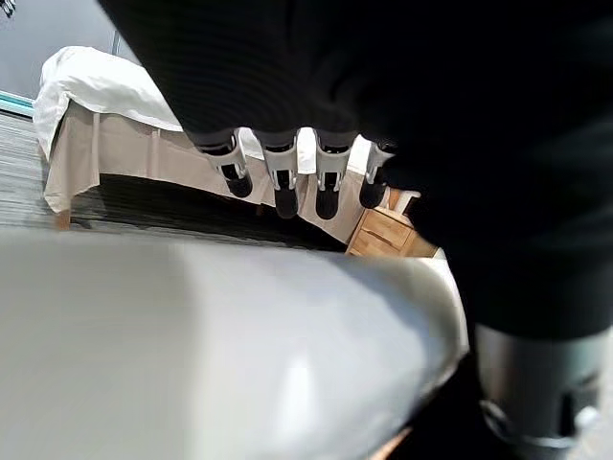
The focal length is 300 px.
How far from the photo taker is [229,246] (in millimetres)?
67

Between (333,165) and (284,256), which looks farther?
(333,165)

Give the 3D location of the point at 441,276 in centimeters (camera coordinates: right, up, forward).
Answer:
(4.0, -0.9, 9.3)

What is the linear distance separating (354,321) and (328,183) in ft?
0.365

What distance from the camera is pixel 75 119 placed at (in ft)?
2.446

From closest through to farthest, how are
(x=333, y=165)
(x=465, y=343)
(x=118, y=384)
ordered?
(x=118, y=384) → (x=465, y=343) → (x=333, y=165)

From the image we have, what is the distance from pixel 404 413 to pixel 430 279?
3.8cm

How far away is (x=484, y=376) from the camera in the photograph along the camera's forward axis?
0.219 feet

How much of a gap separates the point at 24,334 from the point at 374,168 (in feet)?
0.440

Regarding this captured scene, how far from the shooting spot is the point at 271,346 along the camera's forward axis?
0.196 ft

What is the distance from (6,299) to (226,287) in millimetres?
34

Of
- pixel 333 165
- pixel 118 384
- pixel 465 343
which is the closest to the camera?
pixel 118 384

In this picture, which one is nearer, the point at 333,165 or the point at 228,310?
the point at 228,310

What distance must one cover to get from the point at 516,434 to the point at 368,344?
0.037m

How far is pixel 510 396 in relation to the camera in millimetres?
63

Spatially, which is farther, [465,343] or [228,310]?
[465,343]

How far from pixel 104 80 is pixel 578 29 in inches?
38.30

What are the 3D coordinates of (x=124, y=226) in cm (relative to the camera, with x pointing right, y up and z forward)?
(-55.6, 5.9, 88.5)

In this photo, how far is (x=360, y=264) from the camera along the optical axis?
0.081 metres

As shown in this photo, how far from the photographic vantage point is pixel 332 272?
72 millimetres

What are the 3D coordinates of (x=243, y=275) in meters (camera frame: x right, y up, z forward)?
(-0.015, -0.006, 0.064)

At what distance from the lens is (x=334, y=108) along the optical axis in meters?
0.064

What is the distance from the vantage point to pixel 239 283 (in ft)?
0.208
